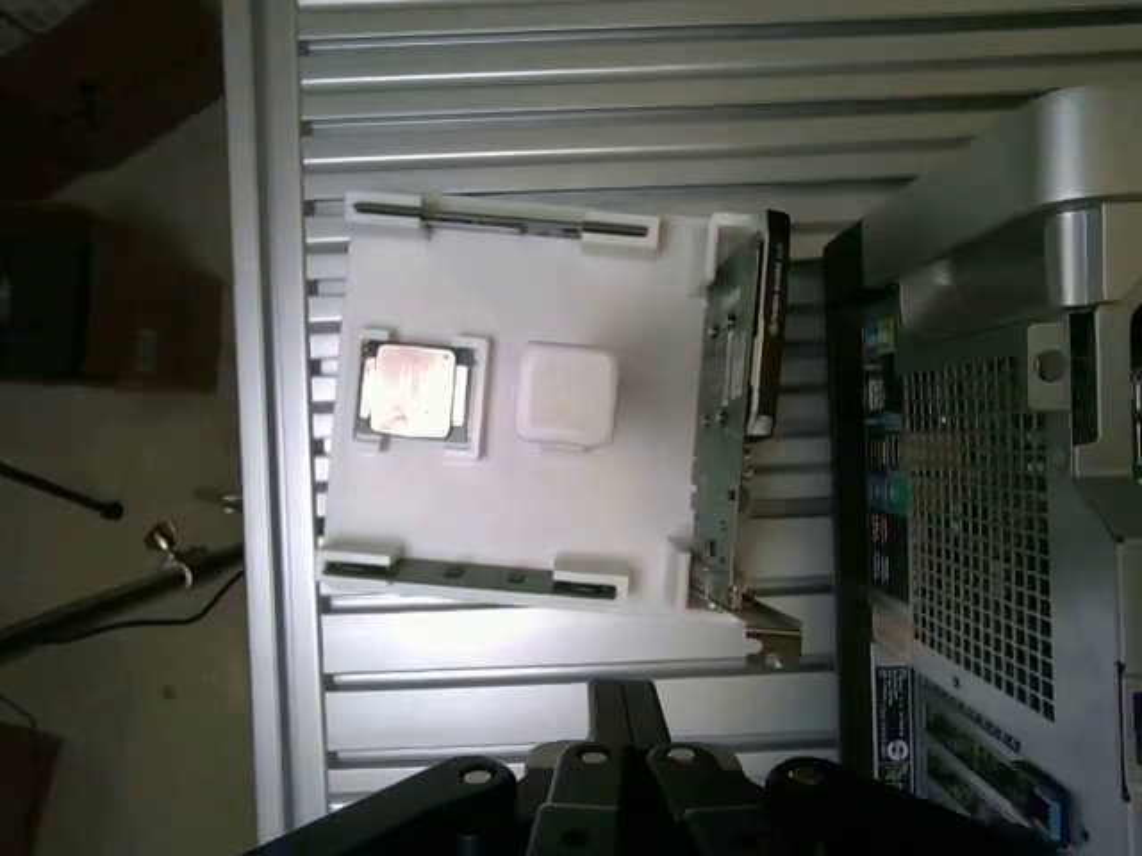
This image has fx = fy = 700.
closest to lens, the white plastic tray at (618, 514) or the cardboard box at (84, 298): the white plastic tray
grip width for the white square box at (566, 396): 28 millimeters
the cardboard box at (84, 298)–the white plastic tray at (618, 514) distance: 885 millimeters
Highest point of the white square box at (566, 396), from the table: 151 millimeters
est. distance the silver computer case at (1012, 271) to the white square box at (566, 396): 158 millimeters
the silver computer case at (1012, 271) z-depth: 232 millimeters
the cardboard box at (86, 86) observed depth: 1079 millimeters
